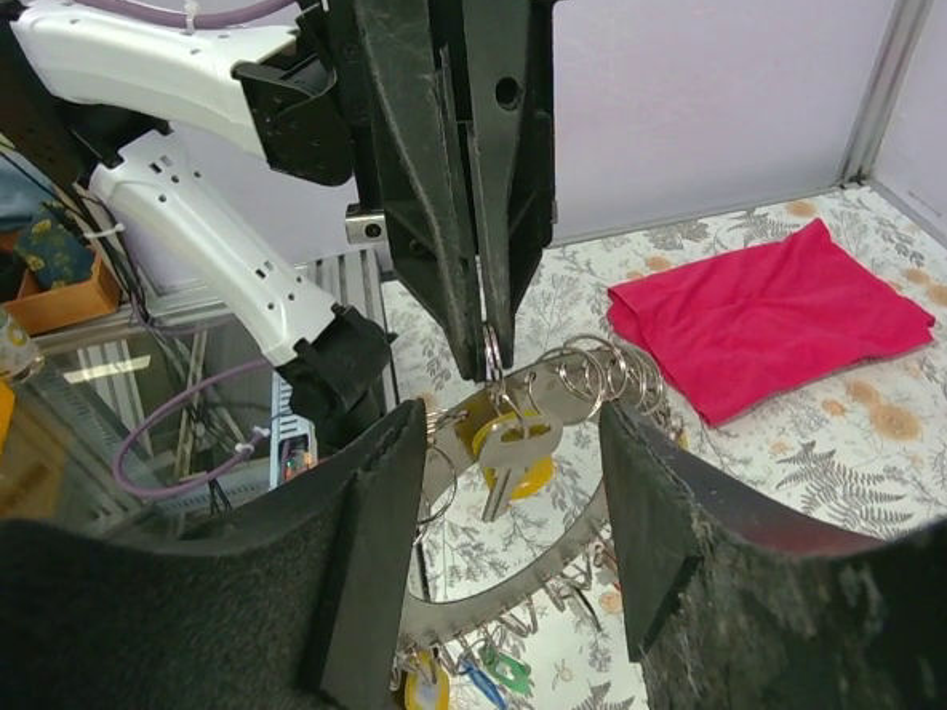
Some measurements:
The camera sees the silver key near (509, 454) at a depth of 18 cm.
